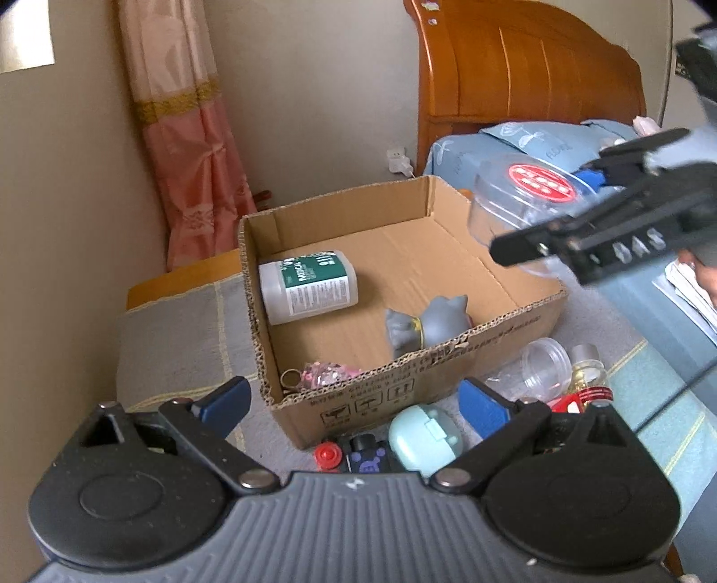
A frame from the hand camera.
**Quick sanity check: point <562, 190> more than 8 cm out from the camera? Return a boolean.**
True

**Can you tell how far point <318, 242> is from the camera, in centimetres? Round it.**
About 41 cm.

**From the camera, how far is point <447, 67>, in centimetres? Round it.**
About 90 cm.

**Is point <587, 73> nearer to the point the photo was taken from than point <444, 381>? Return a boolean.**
False

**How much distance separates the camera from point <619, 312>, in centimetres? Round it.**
About 32 cm.

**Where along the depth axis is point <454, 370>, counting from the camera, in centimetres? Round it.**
About 24 cm.

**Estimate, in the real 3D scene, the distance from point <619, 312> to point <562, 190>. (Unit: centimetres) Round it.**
About 28 cm.

